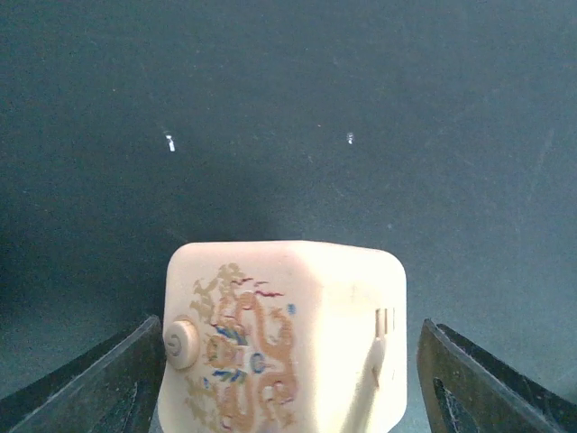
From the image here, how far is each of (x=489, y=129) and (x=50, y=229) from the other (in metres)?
0.232

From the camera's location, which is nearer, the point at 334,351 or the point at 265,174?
the point at 334,351

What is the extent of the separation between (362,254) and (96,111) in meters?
0.107

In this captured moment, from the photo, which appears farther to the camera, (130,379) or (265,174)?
(265,174)

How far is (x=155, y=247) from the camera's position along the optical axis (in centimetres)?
13.0

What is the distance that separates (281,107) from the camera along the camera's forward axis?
15.8 cm

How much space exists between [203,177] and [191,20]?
6.6 centimetres

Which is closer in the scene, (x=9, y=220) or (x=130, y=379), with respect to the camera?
(x=130, y=379)

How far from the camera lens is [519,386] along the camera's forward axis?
0.203 ft

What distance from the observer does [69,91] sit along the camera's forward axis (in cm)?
12.4

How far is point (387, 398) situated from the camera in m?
0.088

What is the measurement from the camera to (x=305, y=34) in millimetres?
167

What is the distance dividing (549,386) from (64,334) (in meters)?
0.262

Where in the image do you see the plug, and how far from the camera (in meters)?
(288, 335), 0.077 meters

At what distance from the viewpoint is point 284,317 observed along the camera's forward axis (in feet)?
0.262

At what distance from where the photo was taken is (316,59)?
0.553 ft

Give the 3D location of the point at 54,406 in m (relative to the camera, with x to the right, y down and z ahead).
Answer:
(-0.037, 0.030, 0.055)

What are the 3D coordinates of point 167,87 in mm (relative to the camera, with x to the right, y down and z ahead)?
(-48, -52, 138)
